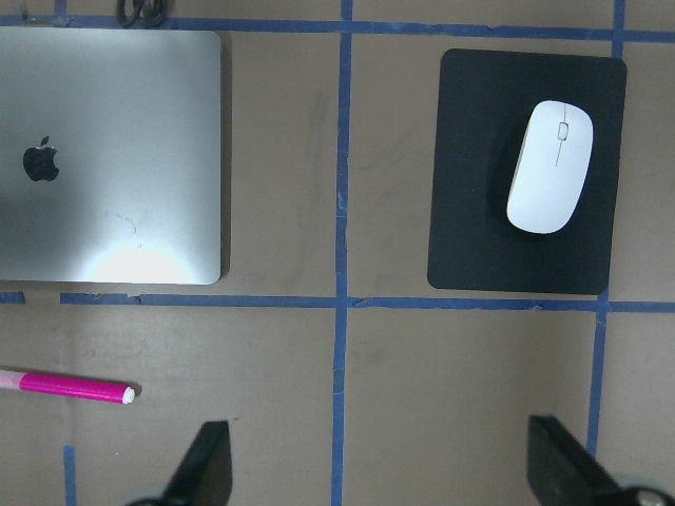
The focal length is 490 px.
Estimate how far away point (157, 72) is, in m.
0.42
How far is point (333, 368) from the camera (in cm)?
44.8
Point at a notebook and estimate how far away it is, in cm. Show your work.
Position in the image: (111, 189)
Edges: (110, 30), (110, 281)
Apparent span = 281 - 30 = 251 px
Real span ~ 21.4 cm
Distance from the camera = focal length * real span / apparent span = 490 * 21.4 / 251 = 41.8 cm
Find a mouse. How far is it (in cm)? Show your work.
Position in the image: (552, 168)
Edges: (534, 232), (569, 104)
Apparent span = sqrt((569 - 534)**2 + (232 - 104)**2) = 133 px
Real span ~ 11.2 cm
Distance from the camera = focal length * real span / apparent span = 490 * 11.2 / 133 = 41.3 cm
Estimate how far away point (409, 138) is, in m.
0.43
